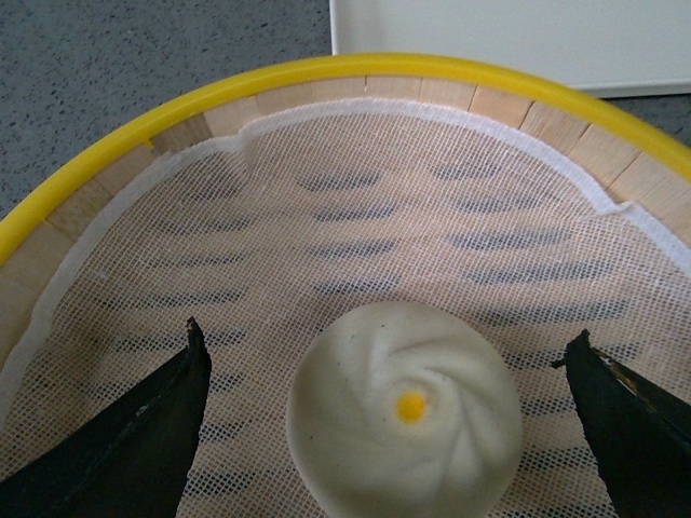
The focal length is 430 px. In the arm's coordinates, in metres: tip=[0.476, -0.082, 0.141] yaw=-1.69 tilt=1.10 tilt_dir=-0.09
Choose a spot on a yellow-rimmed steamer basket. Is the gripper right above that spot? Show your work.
Yellow-rimmed steamer basket: at (292, 194)
Spot straight below the gripper: (382, 356)
Offset right in the picture ≈ -0.029 m
Offset up in the picture ≈ 0.063 m
Picture right, in the arm's axes = (cos(yaw), sin(yaw)) = (cos(-1.69), sin(-1.69)) = (-0.119, -0.993)
Picture up, in the arm's axes = (-sin(yaw), cos(yaw)) = (0.993, -0.119)
Move = offset right × picture right + offset up × picture up = -0.029 × (-0.119, -0.993) + 0.063 × (0.993, -0.119) = (0.066, 0.021) m
Goal = tip + move = (0.476, -0.082) + (0.066, 0.021) = (0.542, -0.061) m
Length of the move = √(0.066² + 0.021²) = 0.069 m
Lined up (within 0.02 m)? 0.069 ≥ 0.02, so no
